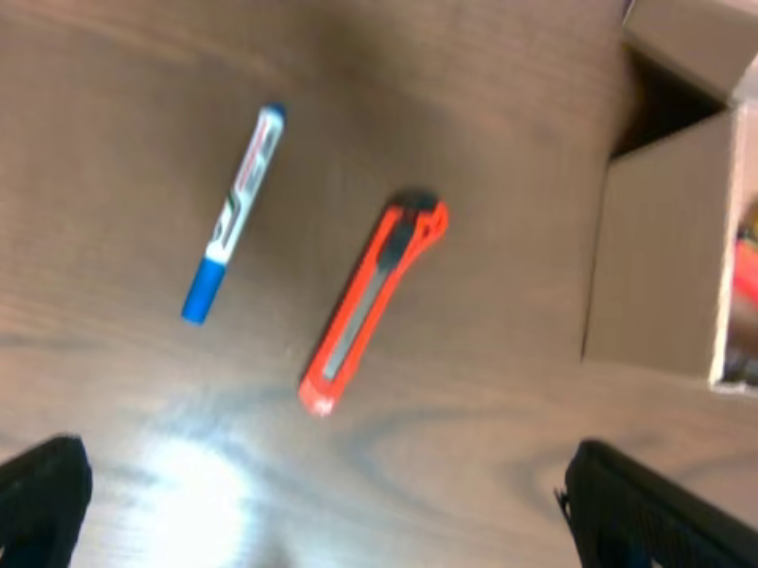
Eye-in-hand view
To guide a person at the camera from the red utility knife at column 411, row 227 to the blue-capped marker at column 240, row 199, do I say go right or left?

left

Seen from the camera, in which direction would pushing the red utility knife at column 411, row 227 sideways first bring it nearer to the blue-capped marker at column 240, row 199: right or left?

left

